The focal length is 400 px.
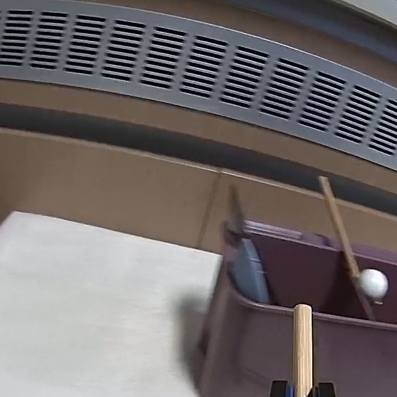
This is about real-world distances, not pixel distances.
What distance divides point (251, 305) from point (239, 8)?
253mm

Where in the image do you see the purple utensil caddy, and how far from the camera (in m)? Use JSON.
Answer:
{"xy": [344, 362], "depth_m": 0.215}

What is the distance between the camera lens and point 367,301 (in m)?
0.245

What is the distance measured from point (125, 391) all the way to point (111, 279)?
12.0 centimetres

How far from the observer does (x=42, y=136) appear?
380 millimetres

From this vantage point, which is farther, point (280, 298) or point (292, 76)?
point (292, 76)

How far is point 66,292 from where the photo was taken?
0.317 meters

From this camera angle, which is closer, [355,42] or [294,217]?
[355,42]

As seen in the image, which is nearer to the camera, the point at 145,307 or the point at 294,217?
the point at 145,307

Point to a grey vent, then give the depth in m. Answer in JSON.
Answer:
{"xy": [233, 82], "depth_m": 0.349}

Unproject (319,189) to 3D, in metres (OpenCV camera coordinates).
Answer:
(0.121, -0.011, 0.395)

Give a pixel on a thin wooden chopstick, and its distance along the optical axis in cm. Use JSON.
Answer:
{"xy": [301, 349], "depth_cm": 11.3}

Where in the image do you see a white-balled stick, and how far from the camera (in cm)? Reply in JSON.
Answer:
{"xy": [371, 282], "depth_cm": 24.5}

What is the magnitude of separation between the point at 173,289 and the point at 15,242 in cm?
16.1

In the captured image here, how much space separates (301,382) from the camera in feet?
0.340

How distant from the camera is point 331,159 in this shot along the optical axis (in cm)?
37.4

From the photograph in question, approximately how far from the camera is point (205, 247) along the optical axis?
420 millimetres

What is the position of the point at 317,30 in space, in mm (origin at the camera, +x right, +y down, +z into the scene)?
(95, -153, 325)

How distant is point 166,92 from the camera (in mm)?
355

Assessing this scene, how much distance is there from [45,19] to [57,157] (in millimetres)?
136

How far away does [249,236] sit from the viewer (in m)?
0.262
